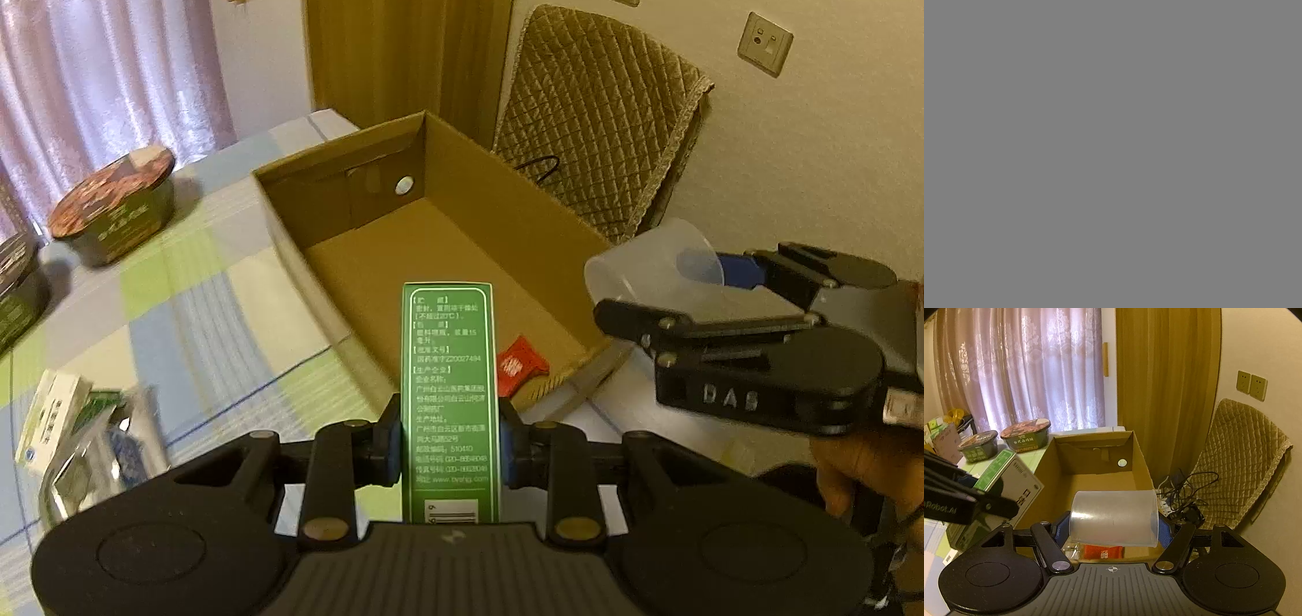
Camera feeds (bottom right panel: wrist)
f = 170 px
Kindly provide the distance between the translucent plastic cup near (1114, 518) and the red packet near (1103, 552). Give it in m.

0.216 m

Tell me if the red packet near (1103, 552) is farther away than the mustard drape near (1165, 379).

nope

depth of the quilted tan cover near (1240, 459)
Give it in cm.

55.3 cm

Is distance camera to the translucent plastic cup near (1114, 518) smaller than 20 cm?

yep

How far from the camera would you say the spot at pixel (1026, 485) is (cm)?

16.5 cm

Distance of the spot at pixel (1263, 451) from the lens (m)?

0.432 m

